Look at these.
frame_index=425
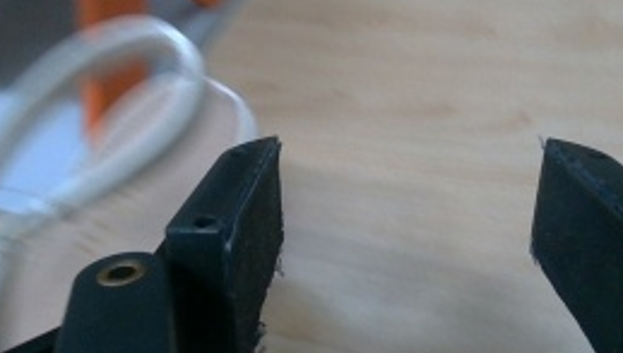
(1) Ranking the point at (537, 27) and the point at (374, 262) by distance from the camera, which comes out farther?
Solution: The point at (537, 27)
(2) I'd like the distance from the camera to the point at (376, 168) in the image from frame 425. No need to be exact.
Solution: 0.21 m
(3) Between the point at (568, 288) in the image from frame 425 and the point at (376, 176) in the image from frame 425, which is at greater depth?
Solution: The point at (376, 176) in the image from frame 425
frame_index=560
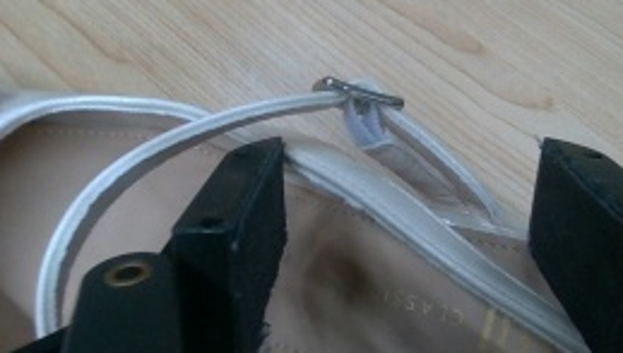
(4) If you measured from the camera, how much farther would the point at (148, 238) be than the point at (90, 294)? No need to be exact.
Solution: 0.08 m
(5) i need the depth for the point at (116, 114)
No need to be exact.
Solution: 0.15 m
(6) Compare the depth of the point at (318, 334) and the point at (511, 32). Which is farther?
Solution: The point at (511, 32)
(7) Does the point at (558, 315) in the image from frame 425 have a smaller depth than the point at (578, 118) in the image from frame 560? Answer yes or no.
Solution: Yes
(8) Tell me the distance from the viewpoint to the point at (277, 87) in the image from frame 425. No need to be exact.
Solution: 0.25 m
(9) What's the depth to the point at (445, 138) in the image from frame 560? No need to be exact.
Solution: 0.18 m
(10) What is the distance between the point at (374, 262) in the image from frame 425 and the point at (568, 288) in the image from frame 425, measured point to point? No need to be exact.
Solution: 0.10 m
